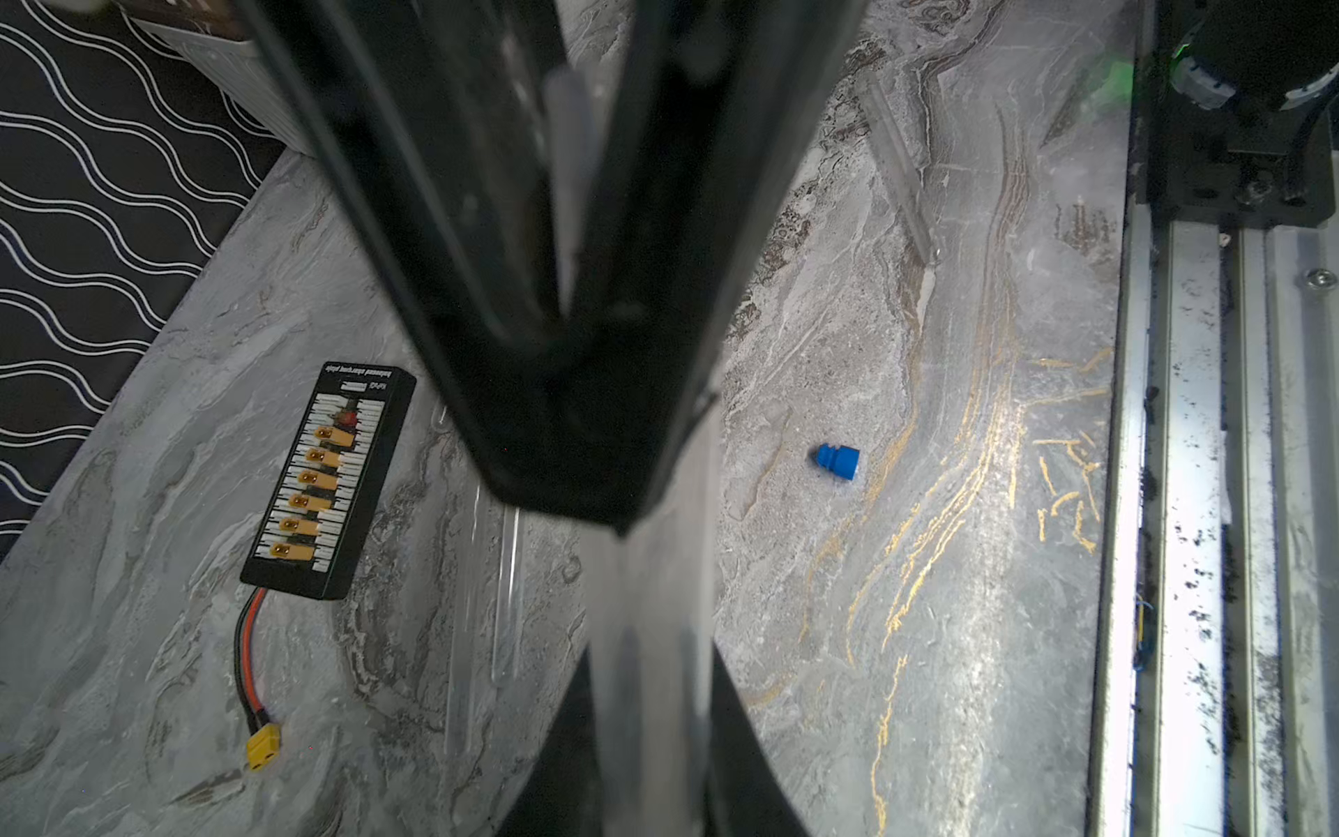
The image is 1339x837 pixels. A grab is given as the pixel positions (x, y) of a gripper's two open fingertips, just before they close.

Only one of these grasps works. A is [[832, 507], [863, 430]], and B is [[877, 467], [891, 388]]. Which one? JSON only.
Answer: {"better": "A", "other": "misses"}

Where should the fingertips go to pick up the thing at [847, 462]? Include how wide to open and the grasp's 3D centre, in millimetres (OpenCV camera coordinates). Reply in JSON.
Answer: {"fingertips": [[826, 497], [844, 432]], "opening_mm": 35, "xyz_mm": [96, 35, 257]}

